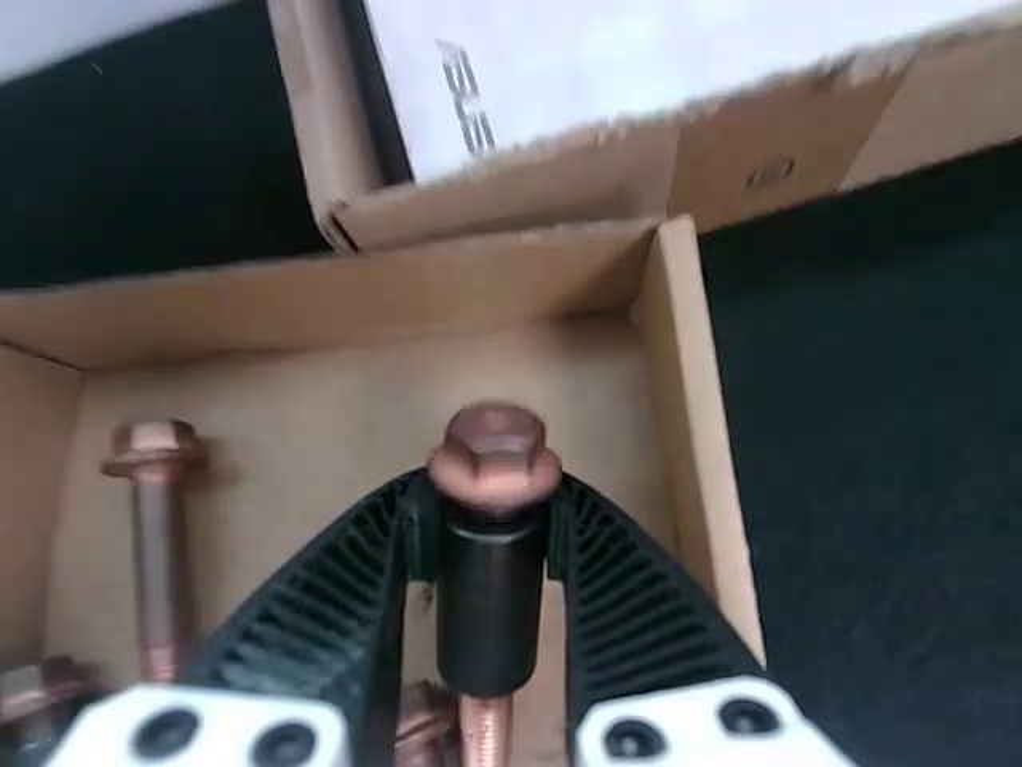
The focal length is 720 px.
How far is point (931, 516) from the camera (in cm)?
15.2
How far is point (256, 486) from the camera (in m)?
0.179
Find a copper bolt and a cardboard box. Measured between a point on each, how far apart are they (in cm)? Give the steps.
Copper bolt: pixel (154, 451), depth ≈ 16.6 cm
Cardboard box: pixel (321, 371), depth ≈ 18.5 cm
Offset in the image plane ≈ 3.8 cm
Depth offset = 18.5 − 16.6 = 1.9 cm
Total distance = √(offset in the image plane² + depth offset²) = √(3.8² + 1.9²) = 4.2 cm
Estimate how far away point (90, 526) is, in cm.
18.6
